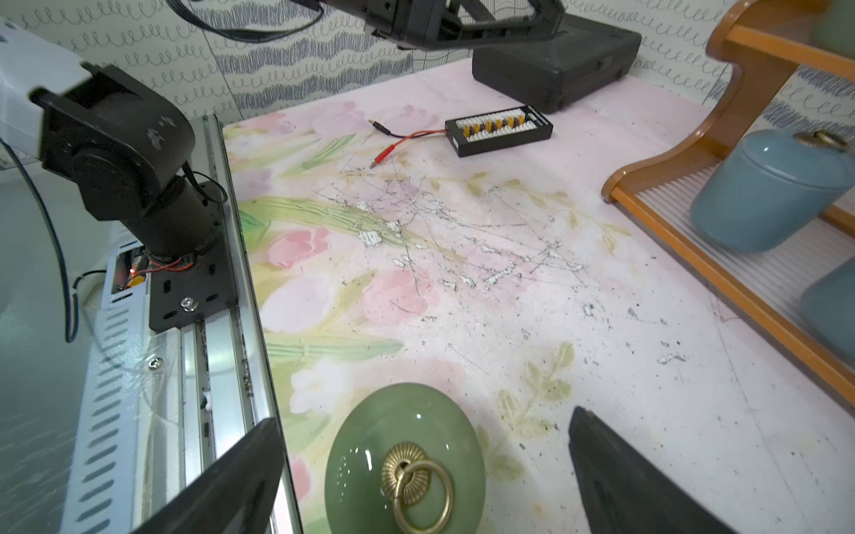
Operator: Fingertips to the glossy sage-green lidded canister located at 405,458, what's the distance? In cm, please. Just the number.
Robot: 4.5
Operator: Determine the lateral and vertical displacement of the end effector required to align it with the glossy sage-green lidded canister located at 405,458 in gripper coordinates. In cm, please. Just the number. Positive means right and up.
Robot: (-0.8, -4.1)
